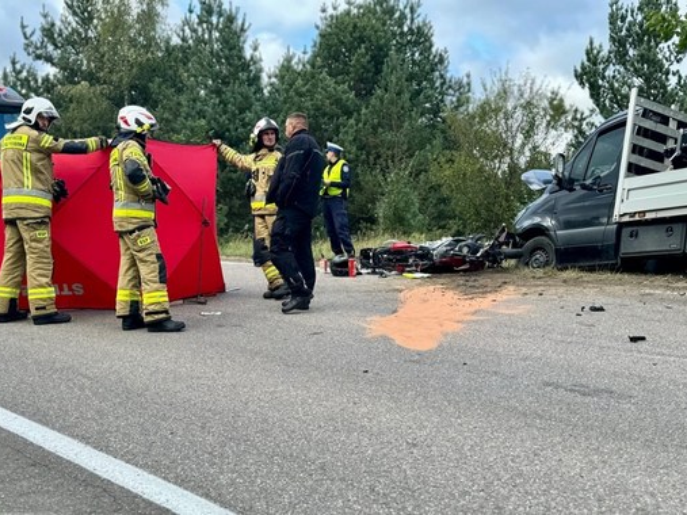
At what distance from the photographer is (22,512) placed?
117 inches

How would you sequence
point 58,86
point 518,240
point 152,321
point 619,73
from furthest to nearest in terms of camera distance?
point 58,86 → point 619,73 → point 518,240 → point 152,321

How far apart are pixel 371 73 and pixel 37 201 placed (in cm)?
3229

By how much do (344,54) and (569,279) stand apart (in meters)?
31.1

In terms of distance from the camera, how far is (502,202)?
82.6 ft

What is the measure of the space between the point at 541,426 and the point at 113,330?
4031mm

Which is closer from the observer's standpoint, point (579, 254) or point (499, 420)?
point (499, 420)

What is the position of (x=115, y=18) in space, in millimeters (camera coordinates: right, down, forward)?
(-12845, -13497, 43987)

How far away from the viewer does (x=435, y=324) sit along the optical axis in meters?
6.74

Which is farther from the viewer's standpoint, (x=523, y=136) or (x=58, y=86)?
(x=58, y=86)

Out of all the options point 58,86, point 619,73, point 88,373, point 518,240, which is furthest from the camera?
point 58,86

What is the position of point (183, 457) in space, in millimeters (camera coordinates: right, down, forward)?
(-729, 911, 3563)

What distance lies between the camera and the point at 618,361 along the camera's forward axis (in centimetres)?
526

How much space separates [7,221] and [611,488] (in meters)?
5.79

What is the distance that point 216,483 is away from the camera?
3258mm

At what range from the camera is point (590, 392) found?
4559 millimetres

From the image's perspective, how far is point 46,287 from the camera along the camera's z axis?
6969 millimetres

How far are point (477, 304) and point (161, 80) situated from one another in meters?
37.9

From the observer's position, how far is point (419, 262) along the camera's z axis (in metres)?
10.6

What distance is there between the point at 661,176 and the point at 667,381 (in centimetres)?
474

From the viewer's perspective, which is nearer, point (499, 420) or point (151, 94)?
point (499, 420)

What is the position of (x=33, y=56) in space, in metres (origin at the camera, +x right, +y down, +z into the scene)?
(-17.22, -11.17, 43.13)

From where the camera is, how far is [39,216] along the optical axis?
6.99 metres
